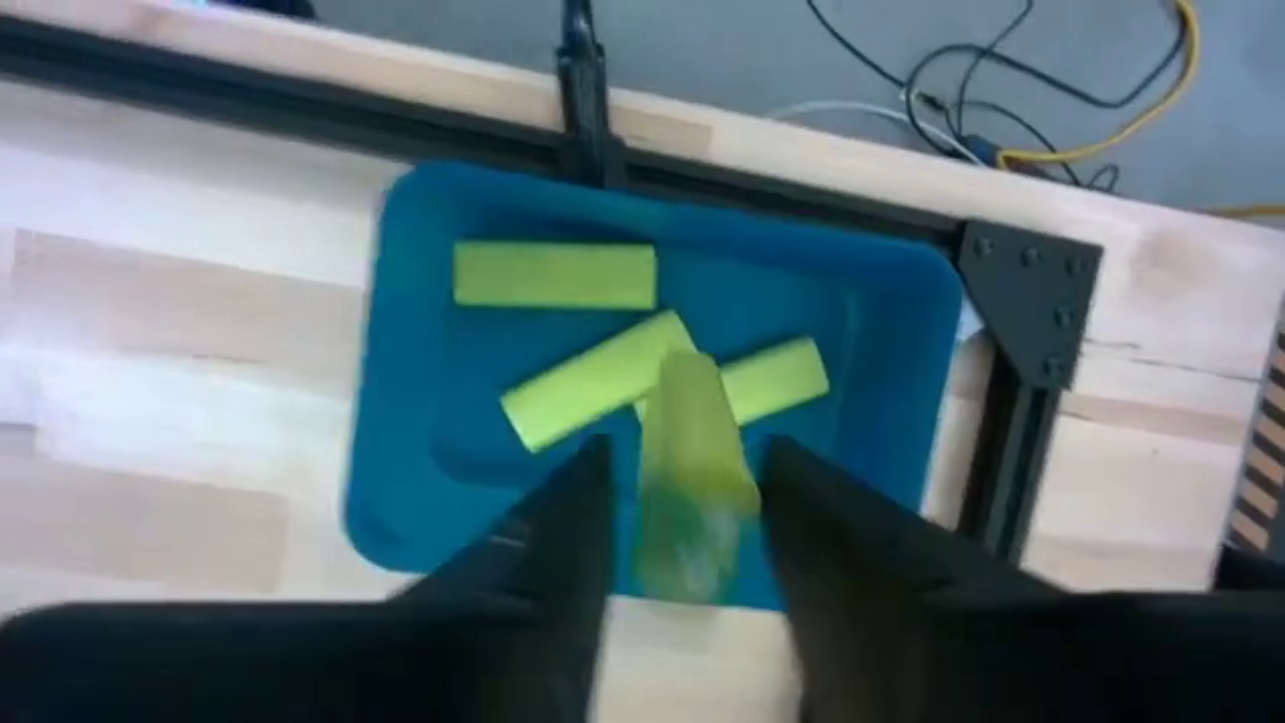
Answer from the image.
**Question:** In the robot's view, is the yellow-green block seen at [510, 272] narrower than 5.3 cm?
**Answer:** yes

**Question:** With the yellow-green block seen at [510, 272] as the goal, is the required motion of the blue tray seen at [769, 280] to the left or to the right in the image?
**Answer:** left

